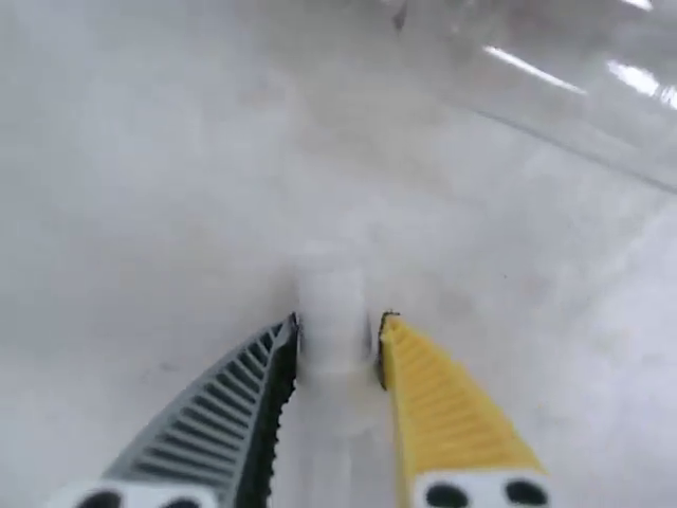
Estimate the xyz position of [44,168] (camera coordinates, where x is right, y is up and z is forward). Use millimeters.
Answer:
(-74, 21, 119)

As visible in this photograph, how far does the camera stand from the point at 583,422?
0.496 ft

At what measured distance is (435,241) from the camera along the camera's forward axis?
0.14 m

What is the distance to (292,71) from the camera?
12.3cm

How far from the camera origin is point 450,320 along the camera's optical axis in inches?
5.49

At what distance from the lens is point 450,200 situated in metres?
0.13

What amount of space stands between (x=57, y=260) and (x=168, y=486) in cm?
7.5

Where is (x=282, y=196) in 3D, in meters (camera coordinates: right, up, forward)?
(-0.015, 0.016, 0.128)

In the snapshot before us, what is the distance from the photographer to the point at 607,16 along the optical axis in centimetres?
13.3

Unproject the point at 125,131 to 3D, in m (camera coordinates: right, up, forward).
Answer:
(-0.054, 0.031, 0.121)

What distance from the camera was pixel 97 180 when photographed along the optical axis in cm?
12.1

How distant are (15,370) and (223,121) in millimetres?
85

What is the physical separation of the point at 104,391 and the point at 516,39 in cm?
14.6

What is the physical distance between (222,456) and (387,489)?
0.08m

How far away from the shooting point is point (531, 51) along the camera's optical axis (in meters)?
0.13

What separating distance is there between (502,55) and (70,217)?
12.1 centimetres

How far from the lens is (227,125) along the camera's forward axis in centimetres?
12.3

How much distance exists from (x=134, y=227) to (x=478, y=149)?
95 millimetres
